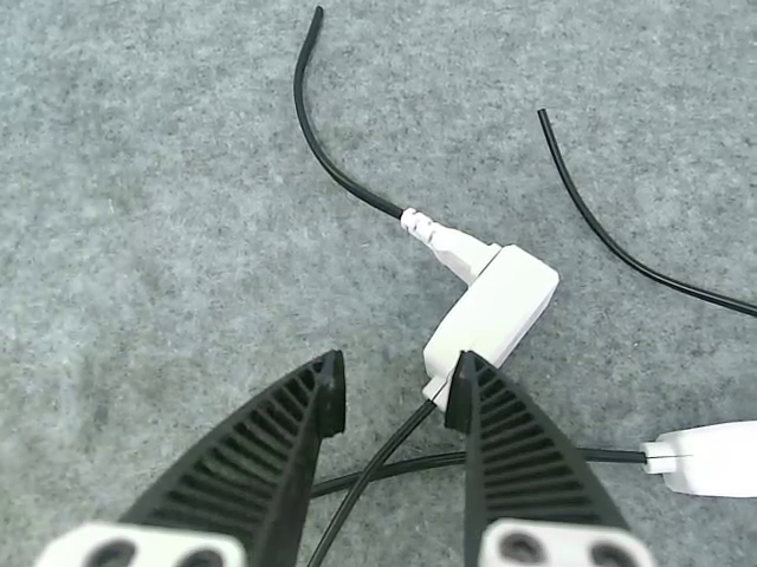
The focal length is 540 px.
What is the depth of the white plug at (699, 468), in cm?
15.5
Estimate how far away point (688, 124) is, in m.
0.22
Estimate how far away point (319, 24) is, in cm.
23.6
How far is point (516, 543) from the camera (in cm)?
7.4
